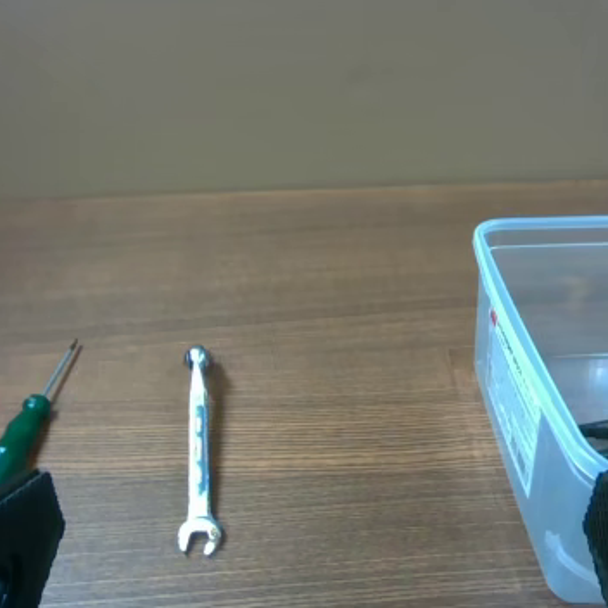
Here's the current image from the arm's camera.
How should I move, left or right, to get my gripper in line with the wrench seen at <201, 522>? Left, I think.
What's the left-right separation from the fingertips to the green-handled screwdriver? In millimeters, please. Best guess: 172 mm to the left.
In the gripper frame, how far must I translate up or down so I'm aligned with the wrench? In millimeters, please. Estimate: 144 mm down.
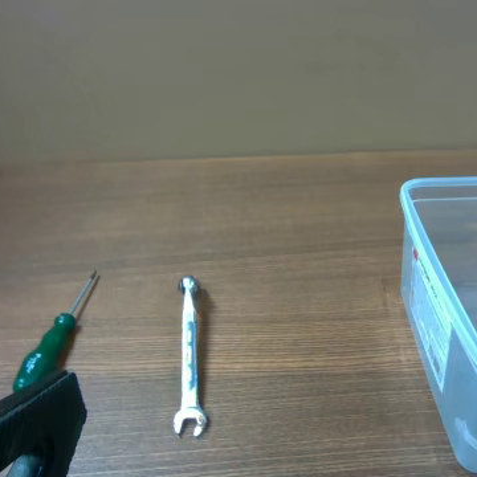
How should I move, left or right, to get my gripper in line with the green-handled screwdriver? Left, I think.
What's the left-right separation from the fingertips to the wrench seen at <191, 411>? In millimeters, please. Best guess: 61 mm to the left.
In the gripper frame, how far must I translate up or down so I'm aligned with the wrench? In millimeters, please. Estimate: 144 mm down.
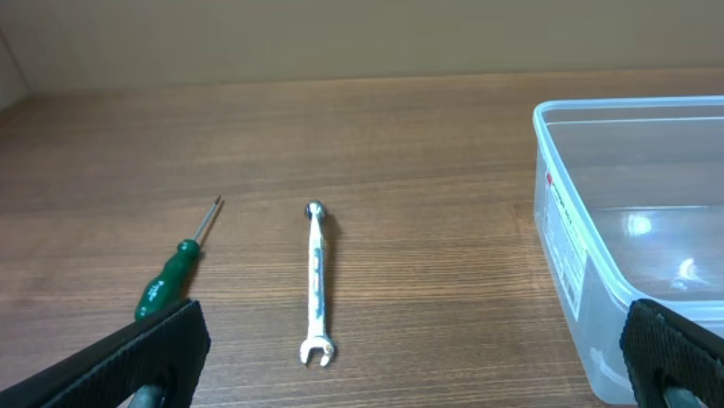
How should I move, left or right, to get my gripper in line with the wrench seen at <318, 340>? Left, I think.
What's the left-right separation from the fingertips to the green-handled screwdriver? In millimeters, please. Best guess: 171 mm to the left.
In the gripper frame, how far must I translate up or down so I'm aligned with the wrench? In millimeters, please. Estimate: 143 mm down.
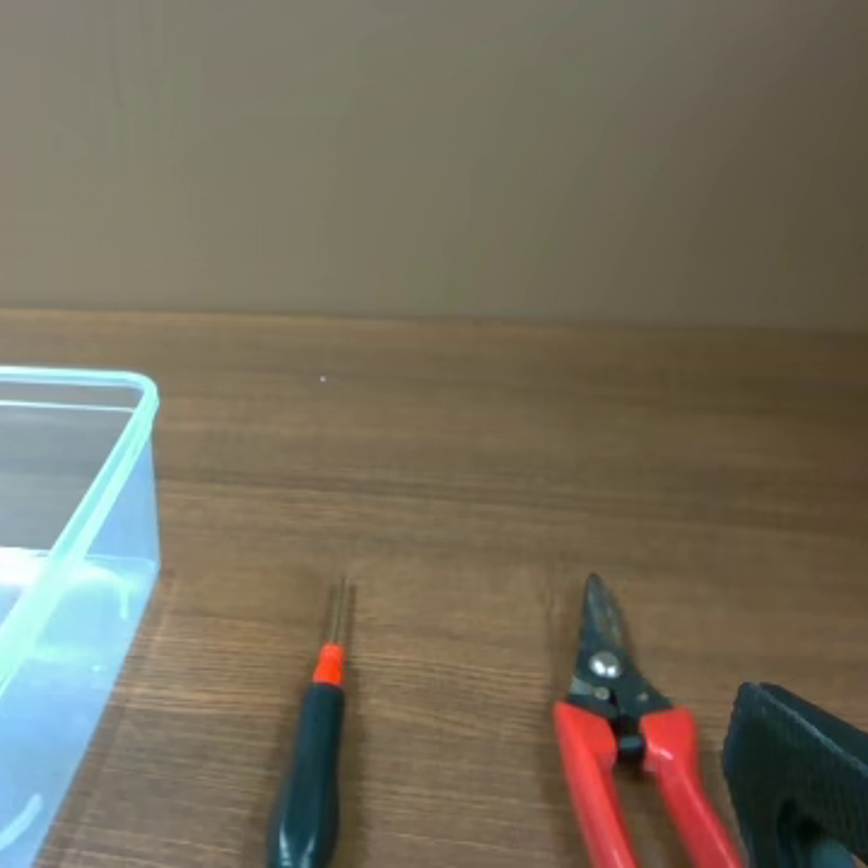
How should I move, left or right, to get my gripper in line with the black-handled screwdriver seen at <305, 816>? Left, I think.
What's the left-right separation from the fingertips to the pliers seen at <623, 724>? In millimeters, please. Best guess: 101 mm to the right.
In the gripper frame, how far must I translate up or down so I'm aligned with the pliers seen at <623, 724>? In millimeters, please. Estimate: 148 mm down.
